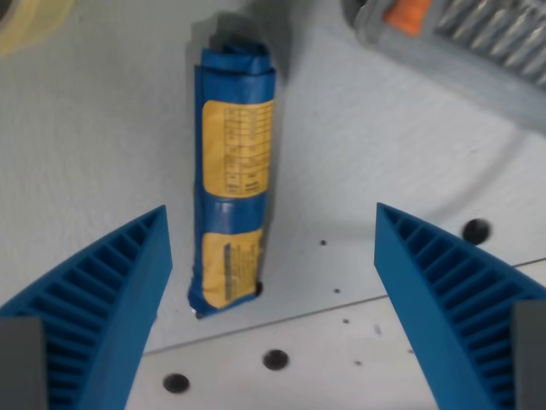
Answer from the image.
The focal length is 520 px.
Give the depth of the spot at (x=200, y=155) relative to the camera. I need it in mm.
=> approx. 264mm
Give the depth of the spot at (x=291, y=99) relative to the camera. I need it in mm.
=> approx. 274mm
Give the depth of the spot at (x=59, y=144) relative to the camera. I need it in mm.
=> approx. 283mm
